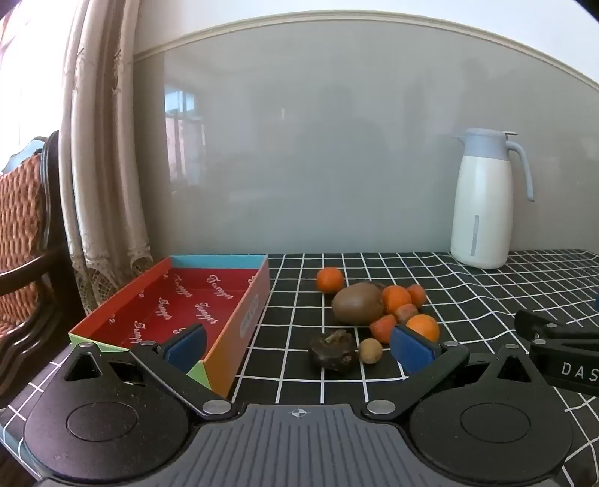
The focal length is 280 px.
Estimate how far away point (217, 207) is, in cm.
60.0
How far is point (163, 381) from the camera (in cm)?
6.8
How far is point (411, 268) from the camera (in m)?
0.487
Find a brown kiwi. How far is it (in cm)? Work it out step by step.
Pixel: (358, 305)
Edges: (332, 308), (381, 300)
Size in pixels = √((381 - 332)² + (308 - 300)²) = 50 px
Actual size ≈ 5.8 cm
Depth = focal length × actual size / size in pixels = 280 × 5.8 / 50 = 32.5 cm
